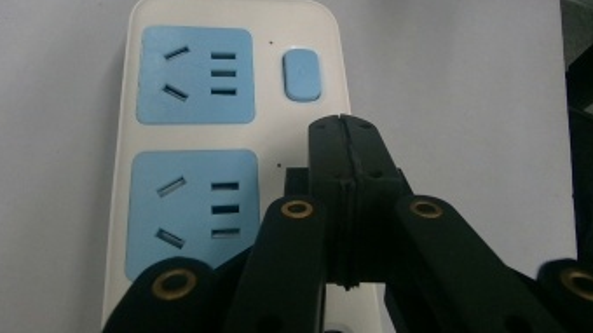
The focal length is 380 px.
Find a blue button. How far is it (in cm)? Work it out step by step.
Position in the image: (302, 75)
Edges: (285, 75), (320, 75)
Size in pixels = 320 - 285 = 35 px
Physical size ~ 1.1 cm
Depth = focal length * physical size / size in pixels = 380 * 1.1 / 35 = 11.9 cm
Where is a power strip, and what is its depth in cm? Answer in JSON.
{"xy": [234, 65], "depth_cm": 12.0}
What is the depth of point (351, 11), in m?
0.175
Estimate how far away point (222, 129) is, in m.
0.112
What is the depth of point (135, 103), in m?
0.110
